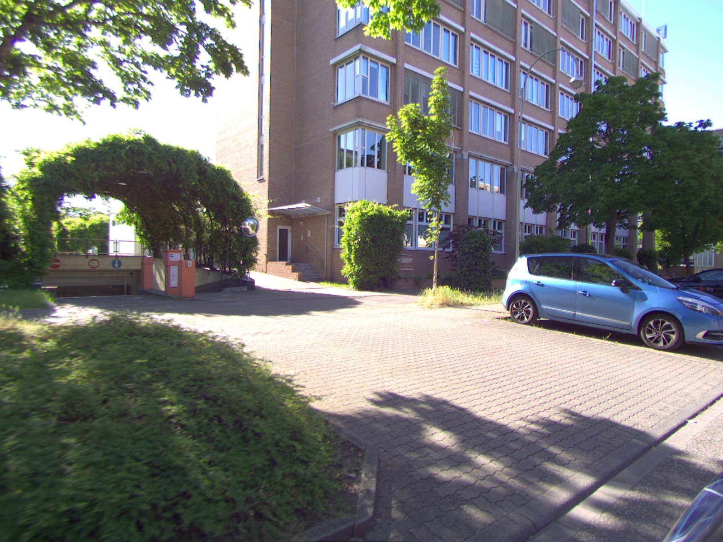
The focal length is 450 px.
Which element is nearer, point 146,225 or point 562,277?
point 562,277

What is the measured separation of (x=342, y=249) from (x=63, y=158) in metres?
9.99

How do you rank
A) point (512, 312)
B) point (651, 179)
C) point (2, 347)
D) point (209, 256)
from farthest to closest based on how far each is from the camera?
point (209, 256)
point (651, 179)
point (512, 312)
point (2, 347)

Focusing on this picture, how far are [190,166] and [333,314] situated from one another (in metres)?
9.42

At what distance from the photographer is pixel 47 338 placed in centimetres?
387

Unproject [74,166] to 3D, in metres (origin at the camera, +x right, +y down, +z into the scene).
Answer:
(-8.86, -3.10, 13.75)

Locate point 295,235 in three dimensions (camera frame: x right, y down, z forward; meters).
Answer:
(-3.80, -1.93, 25.62)

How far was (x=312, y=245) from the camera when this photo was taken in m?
24.2

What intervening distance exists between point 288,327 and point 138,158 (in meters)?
10.8

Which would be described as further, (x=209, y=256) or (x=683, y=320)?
(x=209, y=256)

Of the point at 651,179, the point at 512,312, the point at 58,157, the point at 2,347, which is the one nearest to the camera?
the point at 2,347

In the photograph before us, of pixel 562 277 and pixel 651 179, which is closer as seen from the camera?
pixel 562 277

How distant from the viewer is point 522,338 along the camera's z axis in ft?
25.6

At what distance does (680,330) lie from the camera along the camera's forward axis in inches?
307

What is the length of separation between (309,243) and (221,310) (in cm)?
1496

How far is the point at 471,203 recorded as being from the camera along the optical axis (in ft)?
89.7

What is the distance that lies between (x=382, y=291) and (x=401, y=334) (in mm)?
8734

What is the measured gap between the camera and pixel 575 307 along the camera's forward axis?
9259 mm

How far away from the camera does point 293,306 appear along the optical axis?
35.7ft

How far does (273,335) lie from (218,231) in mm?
13258

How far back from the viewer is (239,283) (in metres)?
18.2

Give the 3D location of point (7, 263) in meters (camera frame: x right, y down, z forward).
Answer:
(-11.20, -0.25, 14.09)

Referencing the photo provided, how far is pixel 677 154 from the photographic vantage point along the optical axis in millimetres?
16720
